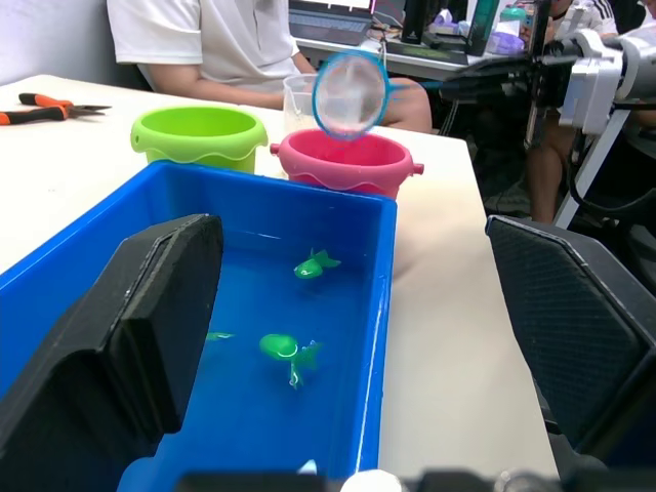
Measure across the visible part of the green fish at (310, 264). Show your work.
Actual size ≈ 2.9 cm
Endpoints: (295, 273), (327, 256)
Apparent size = √((327 − 295)² + (273 − 256)²) = 36 px
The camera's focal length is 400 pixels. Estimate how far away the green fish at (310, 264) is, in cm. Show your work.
Depth = focal length × actual size / apparent size = 400 × 2.9 / 36 = 32.2 cm
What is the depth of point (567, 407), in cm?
6.9
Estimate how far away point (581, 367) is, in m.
0.065
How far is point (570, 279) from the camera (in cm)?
6.7
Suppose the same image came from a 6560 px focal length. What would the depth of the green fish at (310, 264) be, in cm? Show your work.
Depth = focal length × actual size / apparent size = 6560 × 2.9 / 36 = 528.4 cm
